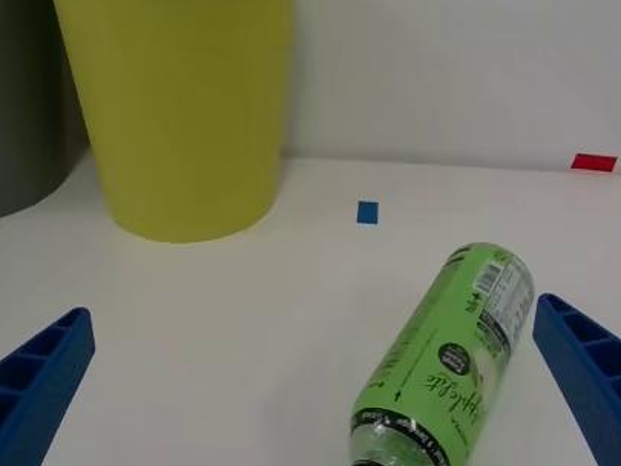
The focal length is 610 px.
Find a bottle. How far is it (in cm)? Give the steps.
Location: (425, 408)
Endpoints: (374, 371), (483, 420)
Size in pixels = √((483 − 374)² + (420 − 371)²) = 120 px
Actual size ≈ 6.1 cm
Distance = focal length × actual size / size in pixels = 610 × 6.1 / 120 = 31.0 cm
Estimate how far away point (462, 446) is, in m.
0.292
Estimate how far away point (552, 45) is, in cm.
57.8
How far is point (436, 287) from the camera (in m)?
0.384
